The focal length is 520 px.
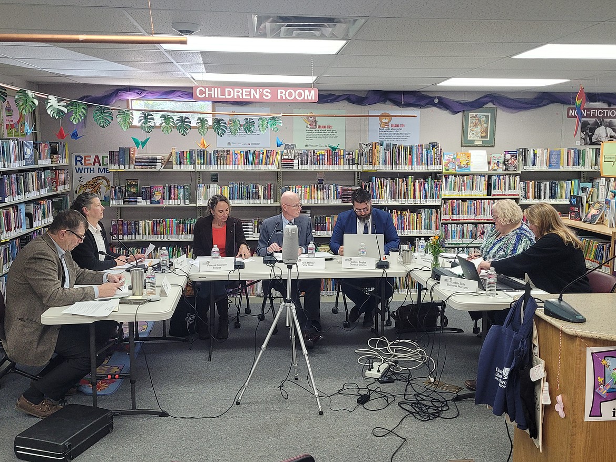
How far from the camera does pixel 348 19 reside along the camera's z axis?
3168mm

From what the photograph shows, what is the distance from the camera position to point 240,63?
15.1 ft

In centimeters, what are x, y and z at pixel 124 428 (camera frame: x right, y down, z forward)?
(-116, 124, 326)

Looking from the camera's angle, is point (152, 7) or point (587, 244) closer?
point (152, 7)

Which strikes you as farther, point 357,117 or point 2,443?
point 357,117

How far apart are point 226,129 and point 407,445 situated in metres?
4.56

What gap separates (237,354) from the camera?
4562 millimetres

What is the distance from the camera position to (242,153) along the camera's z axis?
6.31 metres

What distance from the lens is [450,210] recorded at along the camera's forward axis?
6.63 metres

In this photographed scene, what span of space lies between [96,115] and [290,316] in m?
2.44

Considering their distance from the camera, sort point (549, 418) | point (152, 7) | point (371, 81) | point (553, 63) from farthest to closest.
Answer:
1. point (371, 81)
2. point (553, 63)
3. point (152, 7)
4. point (549, 418)

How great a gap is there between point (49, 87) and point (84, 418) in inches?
184

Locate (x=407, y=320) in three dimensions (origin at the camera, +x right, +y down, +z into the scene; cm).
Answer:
(97, 87, 502)

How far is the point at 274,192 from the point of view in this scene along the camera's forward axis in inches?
262

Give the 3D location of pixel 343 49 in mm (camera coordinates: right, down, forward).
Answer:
(270, -1390, 3949)

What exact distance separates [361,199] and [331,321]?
136 centimetres

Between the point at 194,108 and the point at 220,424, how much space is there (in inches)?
177

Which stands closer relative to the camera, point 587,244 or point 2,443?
point 2,443

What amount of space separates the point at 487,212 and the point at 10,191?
545 cm

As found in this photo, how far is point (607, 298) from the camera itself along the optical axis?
2485 millimetres

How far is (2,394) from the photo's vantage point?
374 cm

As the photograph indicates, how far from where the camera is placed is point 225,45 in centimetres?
389

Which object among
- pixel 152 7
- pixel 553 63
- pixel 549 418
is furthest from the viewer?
pixel 553 63
